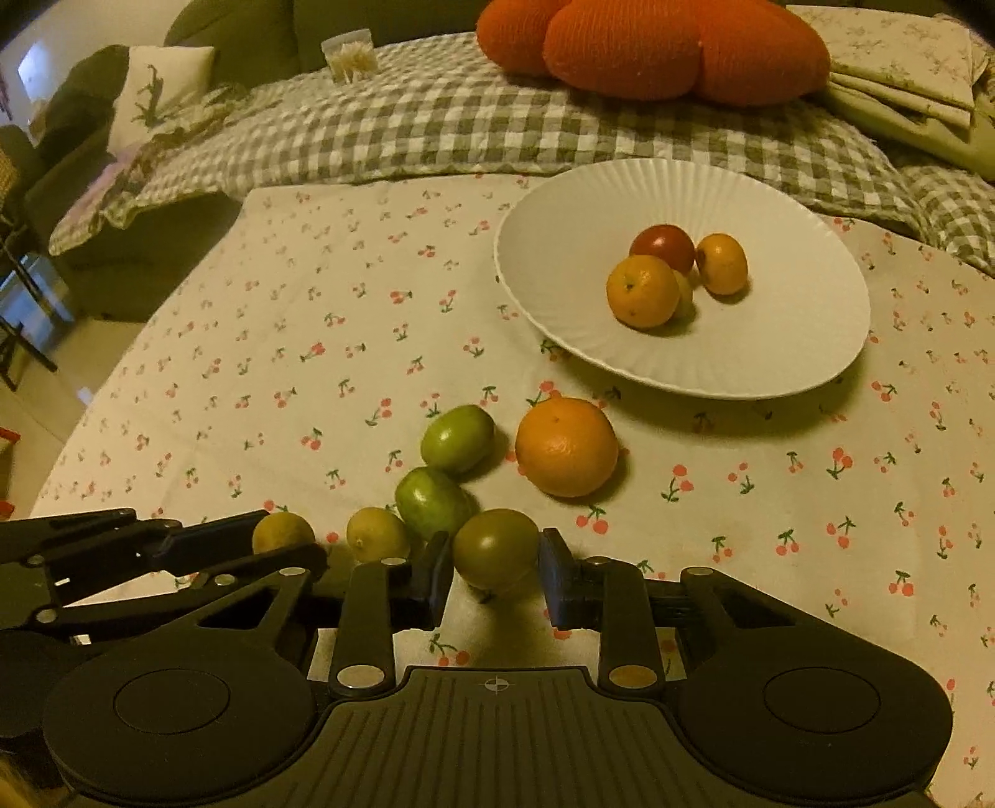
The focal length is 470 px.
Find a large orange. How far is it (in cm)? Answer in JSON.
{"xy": [566, 447], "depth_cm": 17.6}
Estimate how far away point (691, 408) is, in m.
0.205
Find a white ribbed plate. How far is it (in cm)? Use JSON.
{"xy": [802, 347], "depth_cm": 18.8}
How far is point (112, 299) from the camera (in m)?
0.864
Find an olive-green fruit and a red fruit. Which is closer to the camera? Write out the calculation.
Olive-green fruit: at (495, 547), depth ≈ 13.5 cm
Red fruit: at (662, 246), depth ≈ 22.9 cm
Depths: 13.5 < 22.9
Closer to the camera: olive-green fruit
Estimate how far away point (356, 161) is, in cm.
37.6
